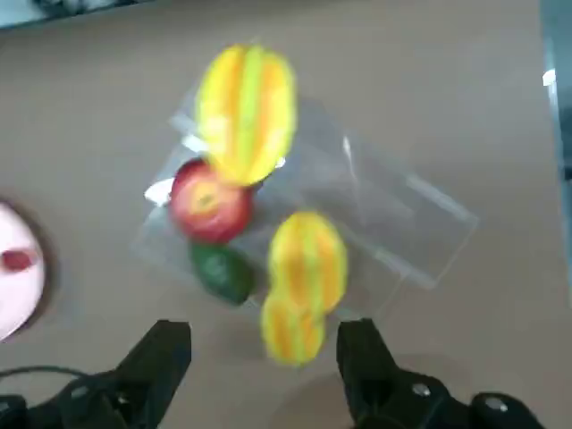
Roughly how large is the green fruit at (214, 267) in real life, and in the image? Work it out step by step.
Physical size: about 8.0 cm
Endpoints: (190, 255), (253, 287)
Apparent size = sqrt((253 - 190)^2 + (287 - 255)^2) = 71 px
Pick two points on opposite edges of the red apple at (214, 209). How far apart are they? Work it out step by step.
Physical size: about 7.1 cm
Endpoints: (173, 184), (243, 227)
Apparent size = sqrt((243 - 173)^2 + (227 - 184)^2) = 82 px
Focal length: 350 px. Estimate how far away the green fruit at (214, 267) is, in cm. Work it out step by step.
Depth = focal length * physical size / apparent size = 350 * 8.0 / 71 = 39.4 cm
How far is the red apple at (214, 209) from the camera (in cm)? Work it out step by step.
Depth = focal length * physical size / apparent size = 350 * 7.1 / 82 = 30.3 cm
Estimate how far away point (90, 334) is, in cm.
46.6
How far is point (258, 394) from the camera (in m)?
0.491
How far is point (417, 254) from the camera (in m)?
0.480
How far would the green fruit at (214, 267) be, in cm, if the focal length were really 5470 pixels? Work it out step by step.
Depth = focal length * physical size / apparent size = 5470 * 8.0 / 71 = 616.3 cm
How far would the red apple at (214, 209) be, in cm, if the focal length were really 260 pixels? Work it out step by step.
Depth = focal length * physical size / apparent size = 260 * 7.1 / 82 = 22.5 cm
